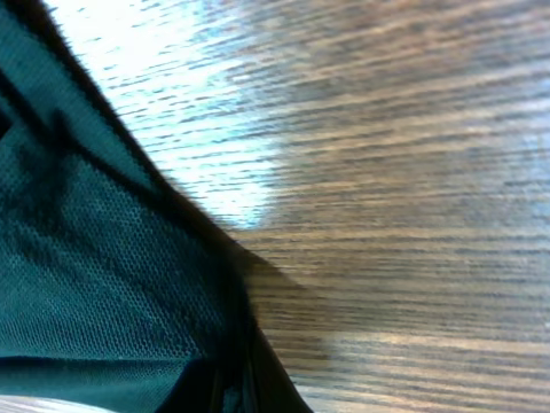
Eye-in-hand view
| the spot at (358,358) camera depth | 90 millimetres. |
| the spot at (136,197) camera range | 74 millimetres. |
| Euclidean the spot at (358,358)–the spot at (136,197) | 63 millimetres. |
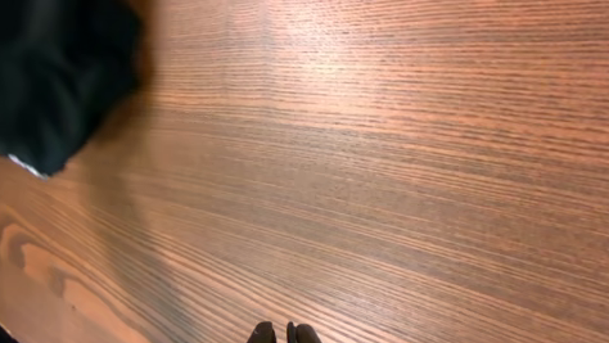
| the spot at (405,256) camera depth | 252 millimetres. |
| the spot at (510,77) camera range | 212 millimetres. |
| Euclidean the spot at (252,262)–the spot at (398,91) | 172 millimetres. |
